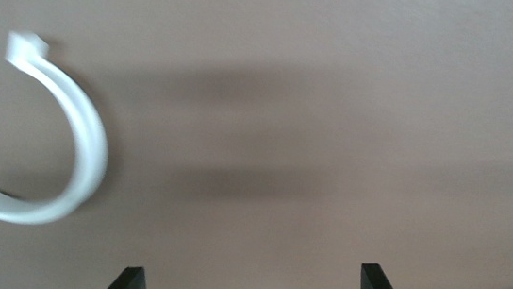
Left of the end effector or right of it, where's the white curved clip at pixel column 26, row 50?
Left.
Tell me the up/down offset of the white curved clip at pixel column 26, row 50 relative to the end effector's line of sight in the wrist image. Give it in cm. Round it.
Up by 12 cm.
